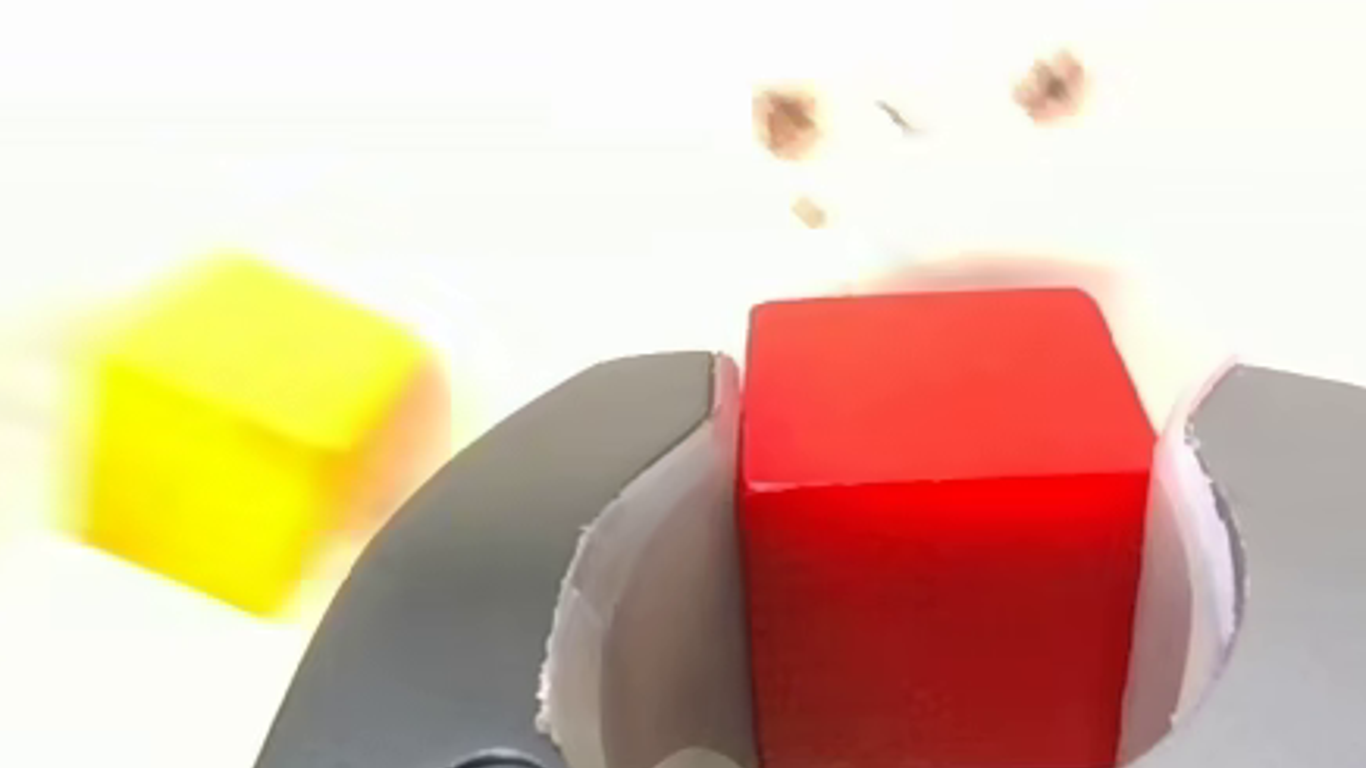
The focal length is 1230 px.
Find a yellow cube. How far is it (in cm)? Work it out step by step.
Pixel: (245, 399)
Endpoints: (172, 578), (299, 281)
Size in the image = sqrt((299 - 172)^2 + (578 - 281)^2) = 323 px
True size: about 5.5 cm
Distance from the camera = focal length * true size / size in the image = 1230 * 5.5 / 323 = 20.9 cm
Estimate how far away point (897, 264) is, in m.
0.202
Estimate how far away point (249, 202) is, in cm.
21.3
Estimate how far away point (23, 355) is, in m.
0.238
